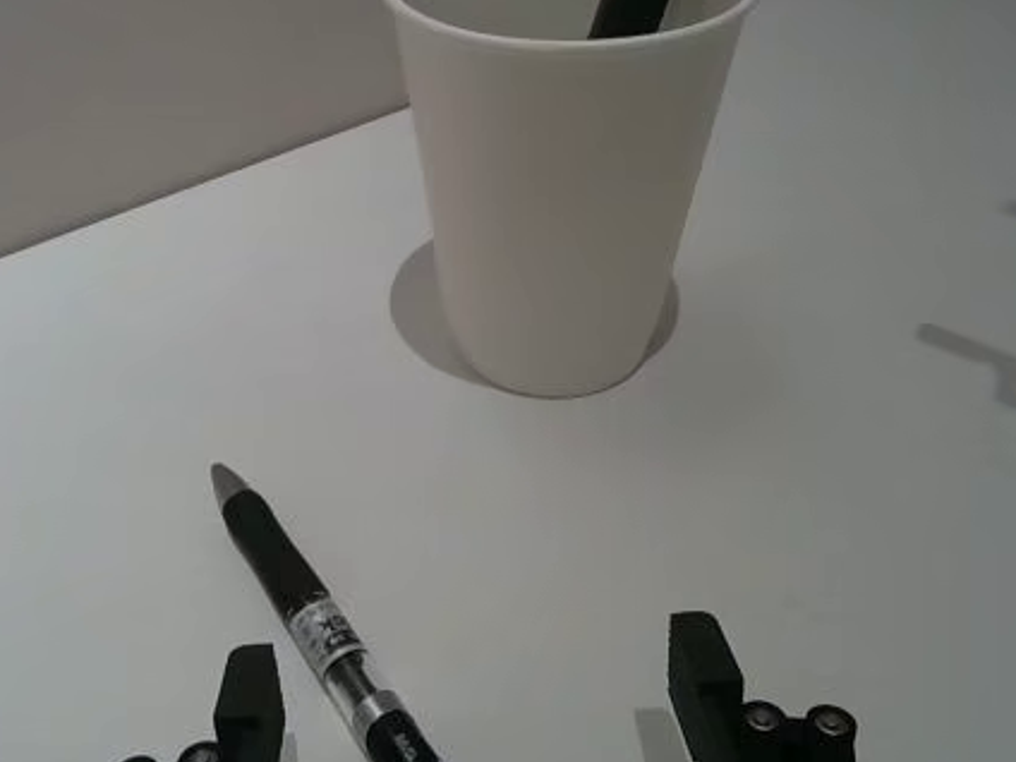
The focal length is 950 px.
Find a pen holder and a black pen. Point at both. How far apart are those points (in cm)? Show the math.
Pen holder: pixel (566, 147), depth ≈ 20.8 cm
Black pen: pixel (341, 662), depth ≈ 20.1 cm
Difference in the image plane ≈ 12.1 cm
Depth difference = 20.8 - 20.1 = 0.7 cm
Total distance = √(difference in the image plane² + depth difference²) = √(12.1² + 0.7²) = 12.1 cm
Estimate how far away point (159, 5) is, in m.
0.326
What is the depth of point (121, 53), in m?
0.327
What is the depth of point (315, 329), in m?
0.301
